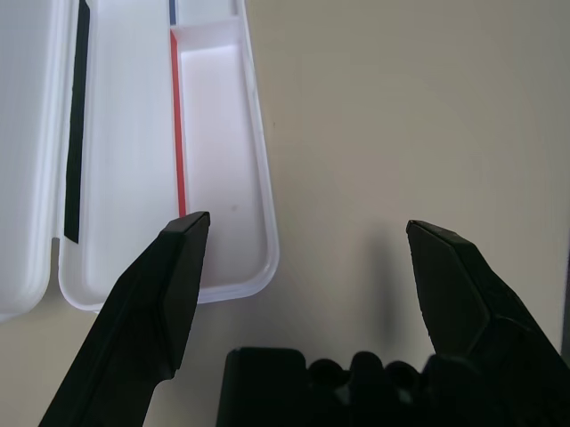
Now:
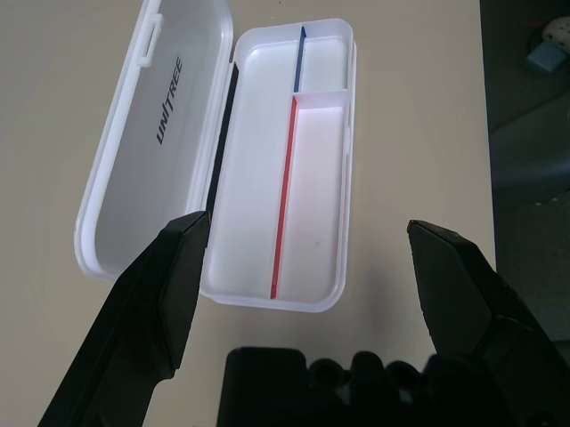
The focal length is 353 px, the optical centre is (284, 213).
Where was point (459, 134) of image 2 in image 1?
[537, 193]
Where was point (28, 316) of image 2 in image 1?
out of view
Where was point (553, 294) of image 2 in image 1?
hidden
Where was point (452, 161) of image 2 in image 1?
[523, 228]
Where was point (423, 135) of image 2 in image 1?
[490, 181]
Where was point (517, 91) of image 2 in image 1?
hidden
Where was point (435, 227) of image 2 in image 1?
on the gripper
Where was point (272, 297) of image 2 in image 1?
hidden
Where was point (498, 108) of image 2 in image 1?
hidden
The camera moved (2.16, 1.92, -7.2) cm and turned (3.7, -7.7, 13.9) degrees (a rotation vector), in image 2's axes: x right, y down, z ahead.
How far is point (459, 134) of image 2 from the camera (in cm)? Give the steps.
Match in image 1: (537, 193)
Lens distortion: small
Without the rotation = (537, 193) rotated by (-3.7, 7.7, -13.9) degrees = (603, 142)
Parallax in x = 603 − 459 = 144 px
Pixels from centre = 603 − 284 = 319 px
Depth = (focal length × move right − pixels from centre × move ahead) / parallax = (353 × 2.16 − 319 × (-7.2)) / 144 = (762.48 − (-2296.8)) / 144 = 3059.28 / 144 = 21.2 cm
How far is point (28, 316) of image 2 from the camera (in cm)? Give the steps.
Match in image 1: out of view, so can't triangulate
Depth by eye ≈ 24.5 cm
